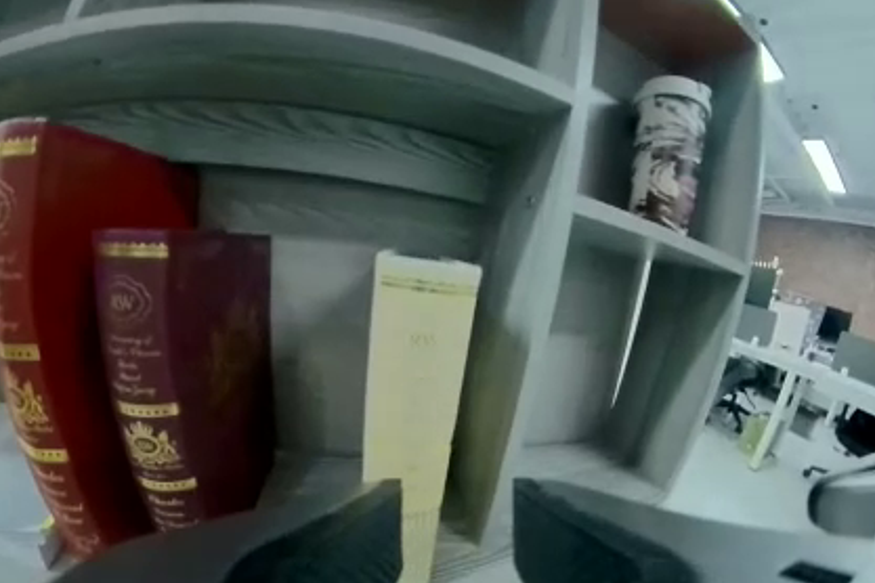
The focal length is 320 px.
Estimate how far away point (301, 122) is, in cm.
20.7
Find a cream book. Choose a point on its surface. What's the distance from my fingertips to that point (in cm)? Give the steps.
Where the fingertips would meet: pixel (490, 473), depth ≈ 11.0 cm
Cream book: pixel (422, 397), depth ≈ 14.7 cm
Ahead = object depth - fingertip depth = 14.7 - 11.0 = 3.7 cm
Right of the fingertips ≈ -3.0 cm
Down from the fingertips ≈ -2.0 cm
Straight-line distance = sqrt(ahead^2 + right^2 + down^2) = sqrt(3.7^2 + (-3.0)^2 + (-2.0)^2) = 5.2 cm
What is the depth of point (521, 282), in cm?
21.1
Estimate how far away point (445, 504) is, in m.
0.28
